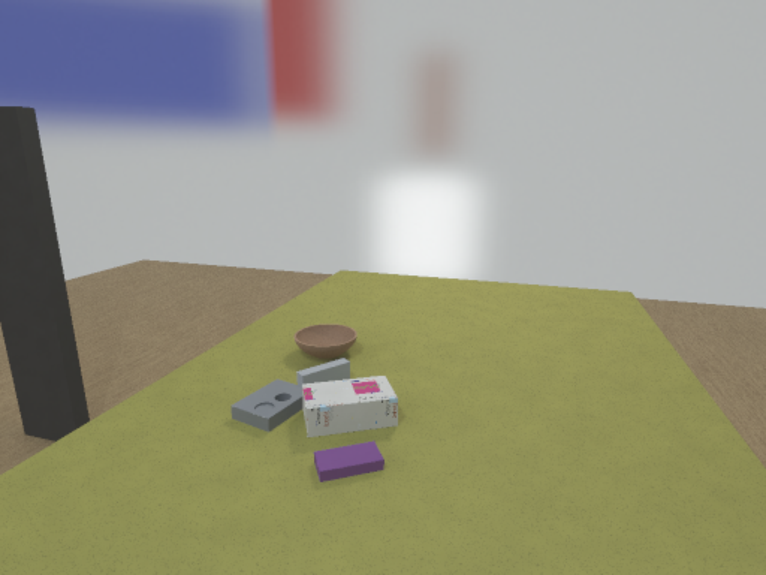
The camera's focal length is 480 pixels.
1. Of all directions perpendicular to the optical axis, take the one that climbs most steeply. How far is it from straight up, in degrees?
15 degrees
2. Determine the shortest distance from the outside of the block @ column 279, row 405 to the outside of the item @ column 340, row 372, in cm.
0.9 centimetres
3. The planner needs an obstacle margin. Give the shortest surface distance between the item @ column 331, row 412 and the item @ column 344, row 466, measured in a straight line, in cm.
5.8 centimetres
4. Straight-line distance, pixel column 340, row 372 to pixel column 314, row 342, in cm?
19.5 centimetres
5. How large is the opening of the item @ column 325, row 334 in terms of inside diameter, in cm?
13.1 centimetres
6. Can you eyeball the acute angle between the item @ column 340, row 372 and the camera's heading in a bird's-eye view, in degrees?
52 degrees
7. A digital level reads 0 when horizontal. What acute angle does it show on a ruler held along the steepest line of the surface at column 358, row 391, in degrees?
0 degrees
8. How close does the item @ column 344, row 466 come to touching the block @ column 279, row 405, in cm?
11.4 centimetres
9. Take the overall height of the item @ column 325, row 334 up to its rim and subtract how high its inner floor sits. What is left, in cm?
3.8 centimetres
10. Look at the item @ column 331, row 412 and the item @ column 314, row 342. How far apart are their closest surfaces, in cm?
17.1 centimetres
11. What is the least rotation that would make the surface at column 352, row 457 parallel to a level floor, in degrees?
1 degree
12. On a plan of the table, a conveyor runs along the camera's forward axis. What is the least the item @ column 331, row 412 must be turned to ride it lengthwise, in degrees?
76 degrees
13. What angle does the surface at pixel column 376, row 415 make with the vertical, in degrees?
0 degrees
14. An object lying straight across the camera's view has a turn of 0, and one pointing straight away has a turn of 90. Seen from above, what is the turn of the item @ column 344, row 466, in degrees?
18 degrees
